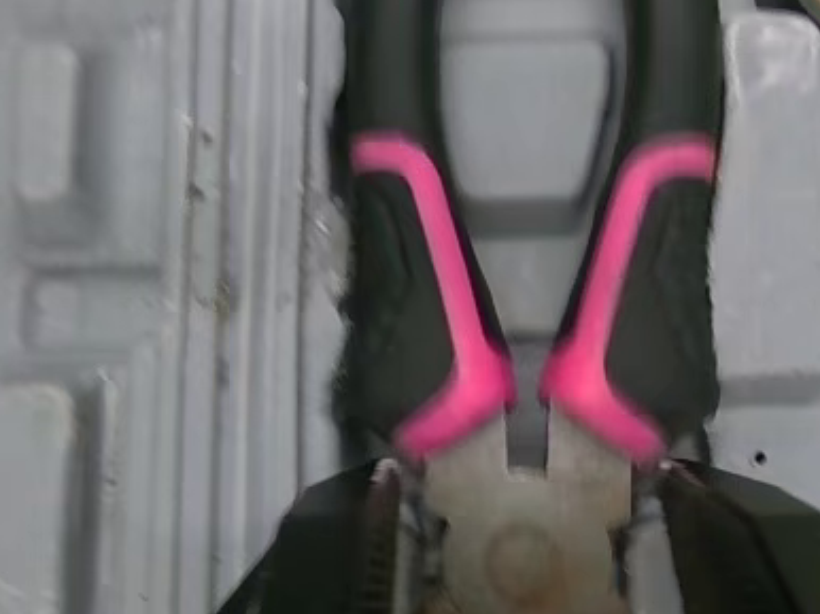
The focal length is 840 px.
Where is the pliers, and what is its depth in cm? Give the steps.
Location: (525, 610)
Endpoints: (353, 412), (708, 414)
Size in the image = √((708 − 353)² + (414 − 412)²) = 355 px
Real size ≈ 4.5 cm
Distance = focal length × real size / size in the image = 840 × 4.5 / 355 = 10.6 cm
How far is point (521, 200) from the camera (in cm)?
12.6
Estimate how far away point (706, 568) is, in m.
0.089
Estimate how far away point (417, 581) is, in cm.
10.7
